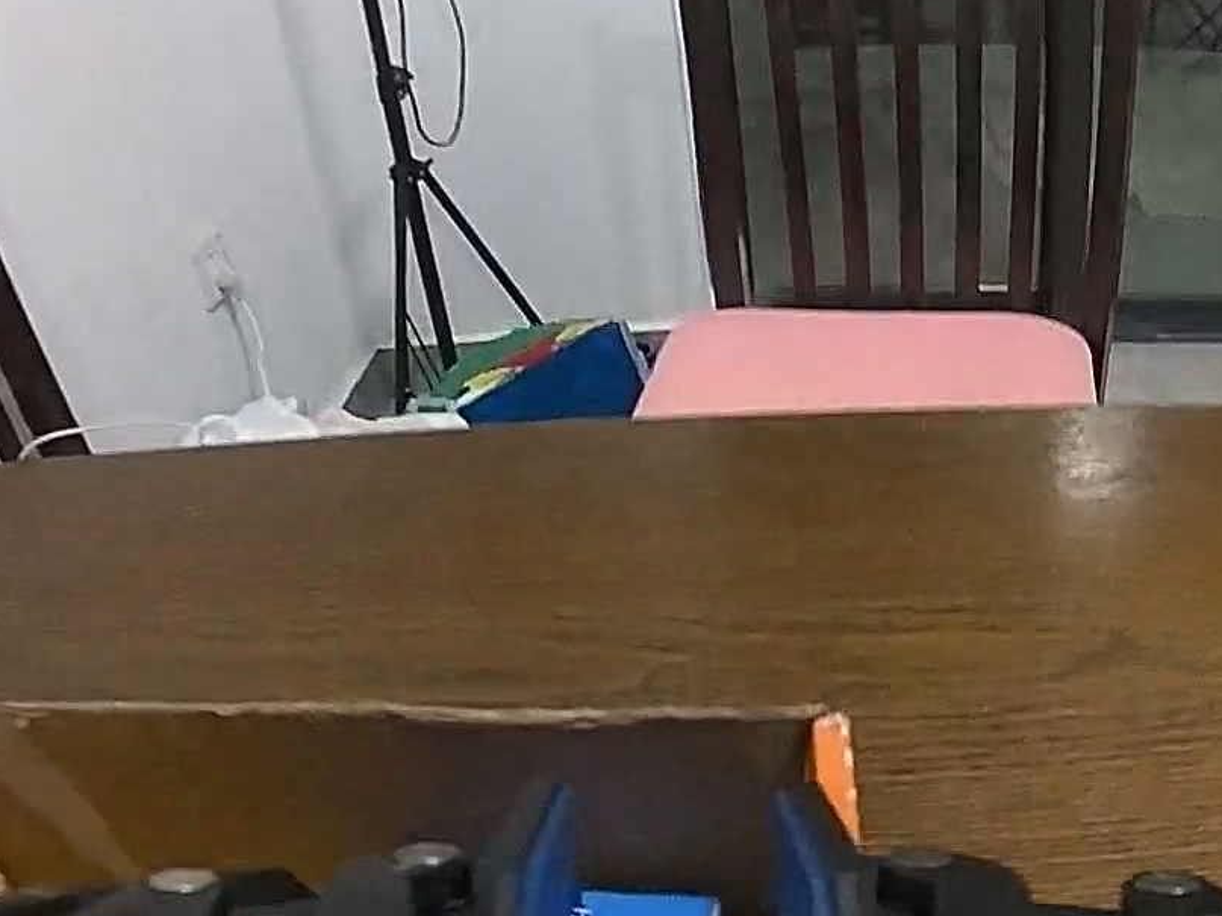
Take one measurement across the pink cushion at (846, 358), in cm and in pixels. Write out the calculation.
Physical size ≈ 36.2 cm
Opposite edges: (656, 364), (1089, 352)
Apparent size = √((1089 - 656)² + (364 - 352)²) = 433 px
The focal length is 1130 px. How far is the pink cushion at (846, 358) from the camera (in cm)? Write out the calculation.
Distance from the camera = focal length × physical size / apparent size = 1130 × 36.2 / 433 = 94.5 cm
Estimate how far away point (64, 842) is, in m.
0.23
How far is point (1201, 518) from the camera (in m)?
0.32
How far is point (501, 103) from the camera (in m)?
1.58
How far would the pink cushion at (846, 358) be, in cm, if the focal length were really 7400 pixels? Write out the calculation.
Distance from the camera = focal length × physical size / apparent size = 7400 × 36.2 / 433 = 618.7 cm
